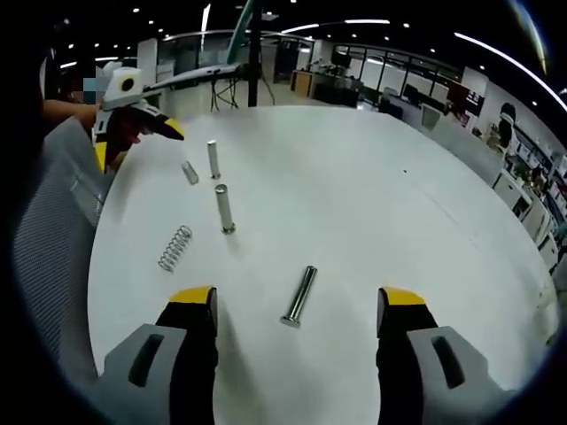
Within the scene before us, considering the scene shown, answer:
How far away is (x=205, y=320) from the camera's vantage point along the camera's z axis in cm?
6.9

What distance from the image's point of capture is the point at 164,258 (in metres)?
0.160

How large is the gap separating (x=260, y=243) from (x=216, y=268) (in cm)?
5.4

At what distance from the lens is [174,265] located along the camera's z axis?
0.158 meters

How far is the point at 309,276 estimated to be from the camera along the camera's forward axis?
0.162 meters

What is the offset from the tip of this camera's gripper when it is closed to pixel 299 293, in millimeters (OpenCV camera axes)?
(3, 10, 25)

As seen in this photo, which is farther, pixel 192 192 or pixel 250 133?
pixel 250 133

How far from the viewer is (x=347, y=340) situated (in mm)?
126

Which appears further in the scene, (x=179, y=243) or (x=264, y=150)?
(x=264, y=150)

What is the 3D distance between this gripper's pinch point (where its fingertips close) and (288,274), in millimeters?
45

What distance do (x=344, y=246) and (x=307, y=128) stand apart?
0.365m

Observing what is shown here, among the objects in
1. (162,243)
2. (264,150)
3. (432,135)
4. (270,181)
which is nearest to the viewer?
(162,243)

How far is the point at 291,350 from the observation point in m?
0.118

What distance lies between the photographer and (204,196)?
235mm

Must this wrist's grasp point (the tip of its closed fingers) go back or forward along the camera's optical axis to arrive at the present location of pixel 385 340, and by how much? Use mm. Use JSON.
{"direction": "back", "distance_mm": 64}

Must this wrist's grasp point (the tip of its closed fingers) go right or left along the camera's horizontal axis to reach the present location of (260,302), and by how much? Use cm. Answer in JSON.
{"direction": "left", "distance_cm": 3.0}

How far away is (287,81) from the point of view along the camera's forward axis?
4.448 meters

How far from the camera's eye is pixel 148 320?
111 millimetres

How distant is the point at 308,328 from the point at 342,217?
0.143 meters

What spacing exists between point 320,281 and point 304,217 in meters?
0.084

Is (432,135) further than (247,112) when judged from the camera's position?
Yes

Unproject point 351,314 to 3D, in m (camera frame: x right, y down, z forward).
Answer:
(0.054, 0.094, 0.144)

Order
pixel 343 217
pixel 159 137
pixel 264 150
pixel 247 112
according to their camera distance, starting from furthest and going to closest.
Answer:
pixel 247 112
pixel 159 137
pixel 264 150
pixel 343 217

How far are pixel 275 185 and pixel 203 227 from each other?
0.118 metres

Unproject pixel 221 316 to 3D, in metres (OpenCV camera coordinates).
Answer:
(-0.057, 0.089, 0.132)

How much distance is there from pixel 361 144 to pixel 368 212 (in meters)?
0.260

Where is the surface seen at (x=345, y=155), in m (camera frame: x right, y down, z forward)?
(0.114, -0.115, 0.370)
